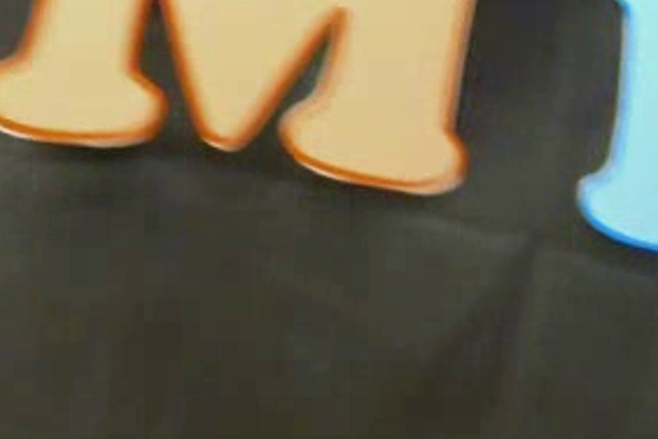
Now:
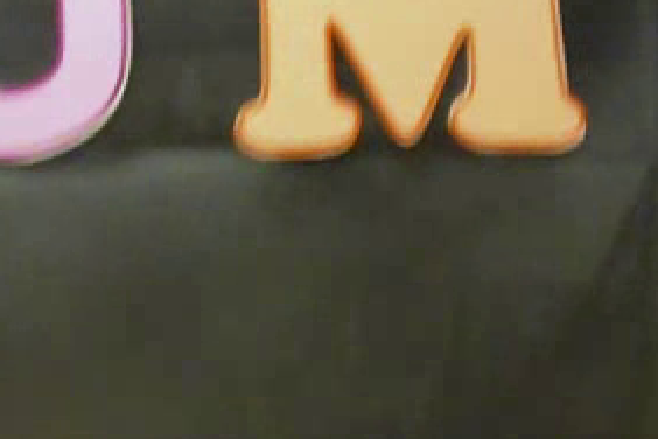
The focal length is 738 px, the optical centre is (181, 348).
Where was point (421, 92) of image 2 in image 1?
[254, 83]
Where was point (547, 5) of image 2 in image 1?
[455, 6]
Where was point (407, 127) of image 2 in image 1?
[224, 126]
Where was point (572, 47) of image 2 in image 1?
[472, 67]
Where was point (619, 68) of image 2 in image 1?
[520, 106]
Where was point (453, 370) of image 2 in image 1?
out of view
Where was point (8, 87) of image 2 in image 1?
out of view
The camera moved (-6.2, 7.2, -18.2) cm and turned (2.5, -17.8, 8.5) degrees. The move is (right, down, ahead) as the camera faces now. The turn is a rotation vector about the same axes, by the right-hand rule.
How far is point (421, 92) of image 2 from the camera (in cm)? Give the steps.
Match in image 1: (254, 83)
Lens distortion: too large to triangulate
Depth by eye ≈ 60.6 cm
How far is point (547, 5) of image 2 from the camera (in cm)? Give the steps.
Match in image 1: (455, 6)
Lens distortion: too large to triangulate
Depth by eye ≈ 56.7 cm
